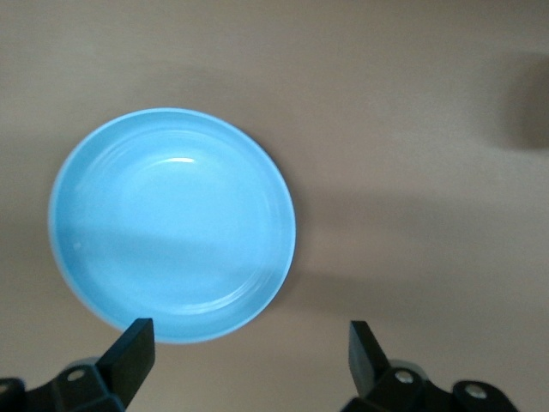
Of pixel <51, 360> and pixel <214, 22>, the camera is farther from pixel <51, 360>.
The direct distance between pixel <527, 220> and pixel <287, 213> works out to 22 cm.
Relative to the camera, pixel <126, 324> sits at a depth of 29 cm.
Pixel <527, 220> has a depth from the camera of 30 cm.
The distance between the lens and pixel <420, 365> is 32 cm.
